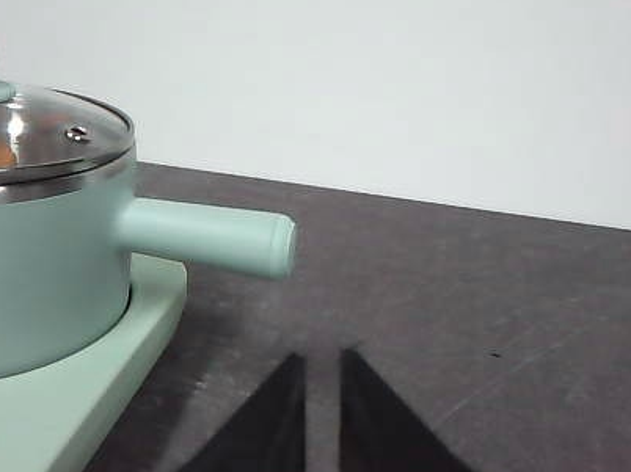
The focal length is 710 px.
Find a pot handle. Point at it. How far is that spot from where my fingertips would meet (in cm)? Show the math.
Where the fingertips would meet: pixel (326, 376), depth ≈ 12.3 cm
Pot handle: pixel (242, 240), depth ≈ 32.1 cm
Forward = object depth - fingertip depth = 32.1 - 12.3 = 19.8 cm
Right of the fingertips ≈ -3.6 cm
Down from the fingertips ≈ -1.4 cm
Distance = sqrt(forward^2 + right^2 + down^2) = sqrt(19.8^2 + (-3.6)^2 + (-1.4)^2) = 20.2 cm
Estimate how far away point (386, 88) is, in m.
0.719
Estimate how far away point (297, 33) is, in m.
0.715
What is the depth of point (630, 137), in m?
0.697
